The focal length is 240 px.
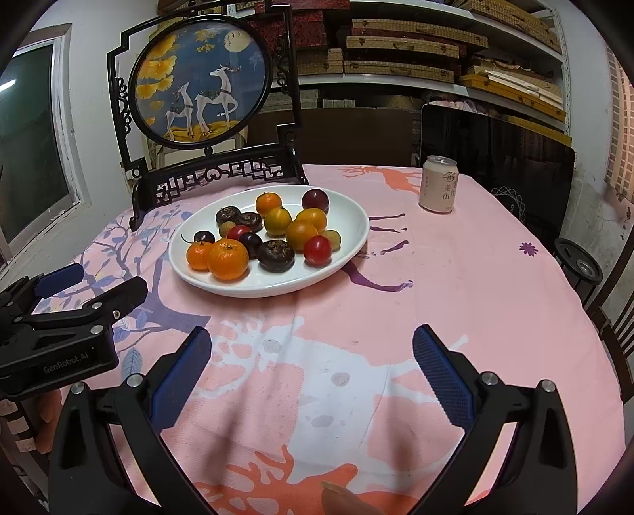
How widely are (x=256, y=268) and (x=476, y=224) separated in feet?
1.147

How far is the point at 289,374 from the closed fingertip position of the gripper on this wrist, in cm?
7.2

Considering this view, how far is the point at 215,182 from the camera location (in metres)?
0.499

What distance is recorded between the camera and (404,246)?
0.301 metres

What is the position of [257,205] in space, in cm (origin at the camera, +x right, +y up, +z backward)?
(-8.6, 8.2, -36.2)

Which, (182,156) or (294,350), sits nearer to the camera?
(294,350)

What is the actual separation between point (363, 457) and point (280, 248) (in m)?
0.213

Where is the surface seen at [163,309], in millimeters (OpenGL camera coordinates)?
(-168, -57, -232)

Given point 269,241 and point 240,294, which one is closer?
point 240,294

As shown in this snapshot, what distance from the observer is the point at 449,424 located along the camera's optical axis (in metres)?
0.123

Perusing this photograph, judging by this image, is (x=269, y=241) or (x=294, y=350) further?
(x=269, y=241)

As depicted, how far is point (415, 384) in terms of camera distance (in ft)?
0.512

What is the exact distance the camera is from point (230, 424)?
13.9 cm

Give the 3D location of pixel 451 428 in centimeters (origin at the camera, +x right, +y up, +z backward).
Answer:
(9.8, -12.0, -12.1)

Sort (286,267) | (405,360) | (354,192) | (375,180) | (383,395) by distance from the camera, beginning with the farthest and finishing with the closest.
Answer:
(375,180), (354,192), (286,267), (405,360), (383,395)

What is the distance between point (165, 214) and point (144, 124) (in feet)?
0.675

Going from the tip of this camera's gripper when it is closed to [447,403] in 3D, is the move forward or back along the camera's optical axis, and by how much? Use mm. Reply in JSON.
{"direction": "back", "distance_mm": 59}

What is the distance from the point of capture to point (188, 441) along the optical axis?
122mm

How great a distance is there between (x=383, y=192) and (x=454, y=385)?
430mm

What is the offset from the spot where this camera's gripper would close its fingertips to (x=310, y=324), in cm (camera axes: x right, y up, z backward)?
(-0.4, -2.2, -8.3)

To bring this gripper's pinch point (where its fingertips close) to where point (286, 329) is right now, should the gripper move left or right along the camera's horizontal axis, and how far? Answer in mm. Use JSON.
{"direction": "left", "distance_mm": 25}

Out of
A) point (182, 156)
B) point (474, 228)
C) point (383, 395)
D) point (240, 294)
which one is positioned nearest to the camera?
point (383, 395)

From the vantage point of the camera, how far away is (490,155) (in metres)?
0.849

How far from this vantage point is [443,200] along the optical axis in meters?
0.363

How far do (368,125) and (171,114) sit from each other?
90.6 centimetres

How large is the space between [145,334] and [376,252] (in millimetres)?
283

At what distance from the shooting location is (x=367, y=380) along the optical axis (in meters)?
0.166
